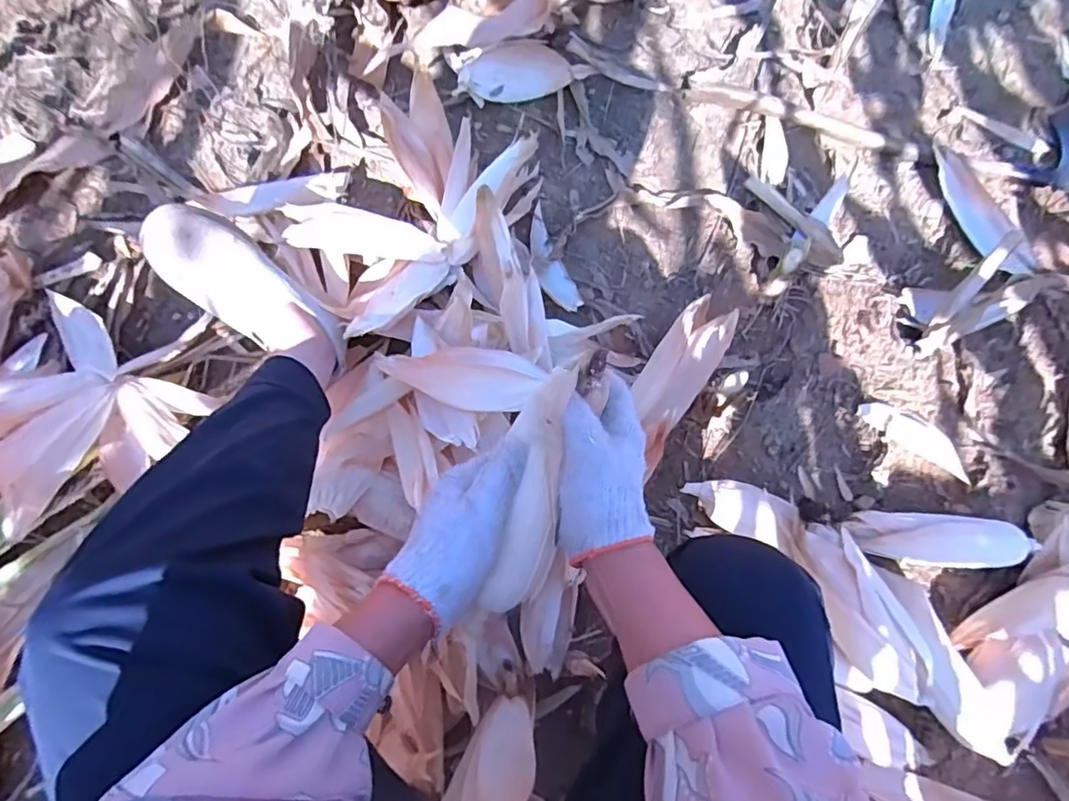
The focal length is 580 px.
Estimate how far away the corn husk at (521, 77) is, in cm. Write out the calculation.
Endpoints: (457, 84), (571, 66)
Real span: about 17.6 cm
Apparent span = sqrt((571 - 457)^2 + (84 - 66)^2) = 115 px
Distance = focal length * real span / apparent span = 580 * 17.6 / 115 = 88.8 cm
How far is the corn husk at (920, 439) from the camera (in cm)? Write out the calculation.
Endpoints: (855, 413), (968, 477)
Real span: about 17.1 cm
Apparent span = sqrt((968 - 855)^2 + (477 - 413)^2) = 130 px
Distance = focal length * real span / apparent span = 580 * 17.1 / 130 = 76.3 cm
